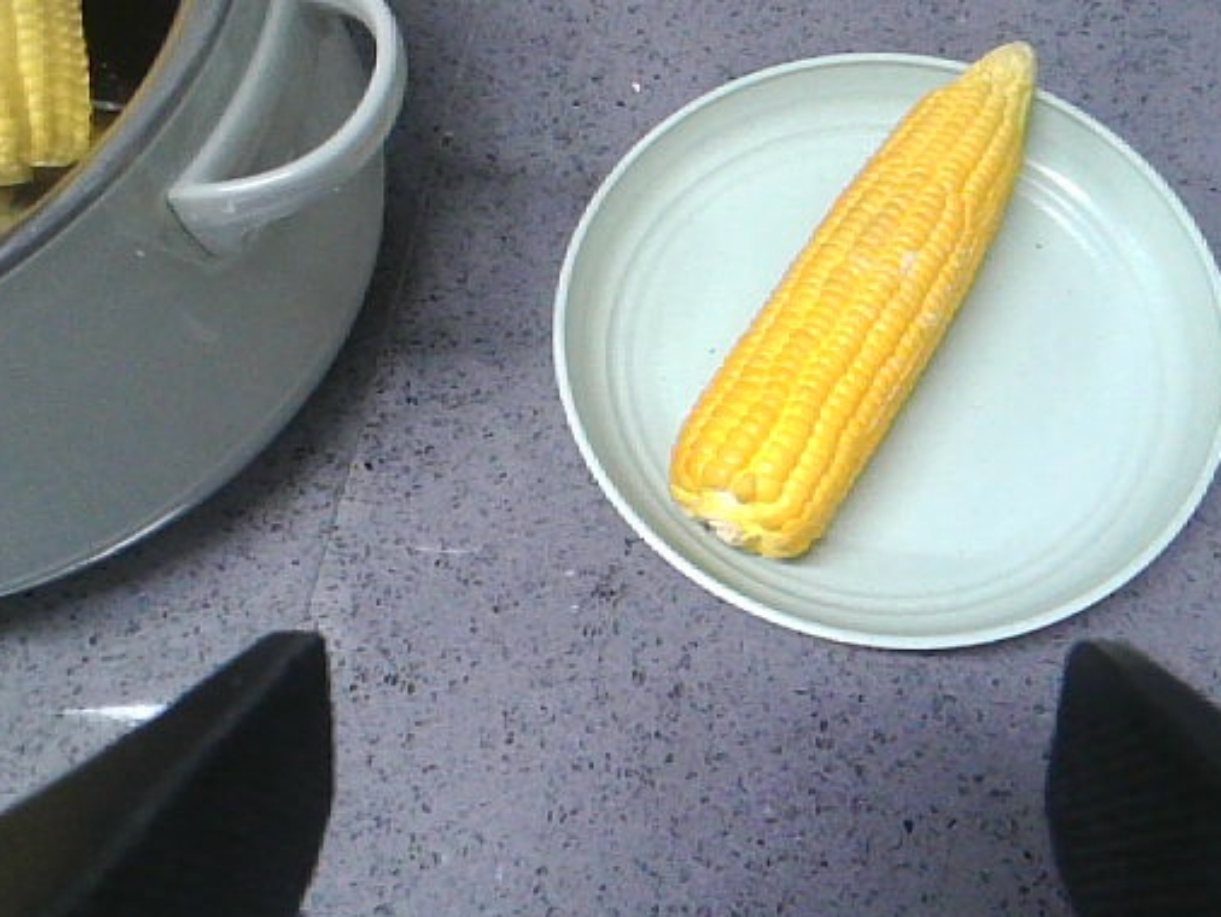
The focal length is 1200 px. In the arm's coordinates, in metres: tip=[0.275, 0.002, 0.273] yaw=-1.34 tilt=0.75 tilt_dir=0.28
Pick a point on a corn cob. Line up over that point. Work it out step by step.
Corn cob: pixel (778, 440)
Spot straight below the gripper: (724, 838)
Gap right in the image ≈ 0.014 m
Gap up in the image ≈ 0.093 m
Image right, in the arm's axes = (cos(yaw), sin(yaw)) = (cos(-1.34), sin(-1.34)) = (0.229, -0.973)
Image up, in the arm's axes = (-sin(yaw), cos(yaw)) = (0.973, 0.229)
Move = gap right × image right + gap up × image up = 0.014 × (0.229, -0.973) + 0.093 × (0.973, 0.229) = (0.094, 0.008) m
Target = tip + move = (0.275, 0.002) + (0.094, 0.008) = (0.369, 0.010) m
Distance to move = √(0.094² + 0.008²) = 0.094 m
Lined up before the move (within 0.02 m)? 0.094 ≥ 0.02, so no
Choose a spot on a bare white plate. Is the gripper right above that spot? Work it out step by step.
Bare white plate: pixel (1055, 445)
Spot straight below the gripper: (724, 838)
Gap right in the image ≈ 0.095 m
Gap up in the image ≈ 0.109 m
Image right, in the arm's axes = (cos(yaw), sin(yaw)) = (cos(-1.34), sin(-1.34)) = (0.229, -0.973)
Image up, in the arm's axes = (-sin(yaw), cos(yaw)) = (0.973, 0.229)
Move = gap right × image right + gap up × image up = 0.095 × (0.229, -0.973) + 0.109 × (0.973, 0.229) = (0.128, -0.067) m
Target = tip + move = (0.275, 0.002) + (0.128, -0.067) = (0.403, -0.065) m
Distance to move = √(0.128² + (-0.067)²) = 0.144 m
Lined up (within 0.02 m)? 0.144 ≥ 0.02, so no
